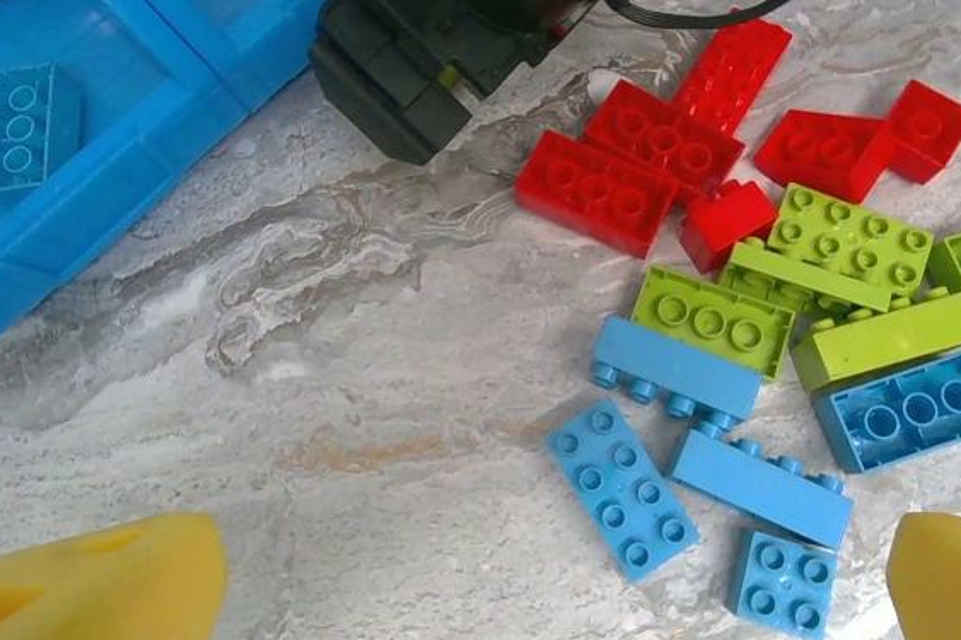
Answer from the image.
Query: Relative to the blue brick at <24, 128>, is the camera's pointing error a rightward one?
Result: yes
Query: If you counted objects on each side of the photo's vertical midline, which side's count, right or left, would leave out the blue bricks?
Result: left
Query: If this shot were printed on clear film and looked at from the back, would the blue bricks appear on the right or left of the blue brick at <24, 128>?
Result: left
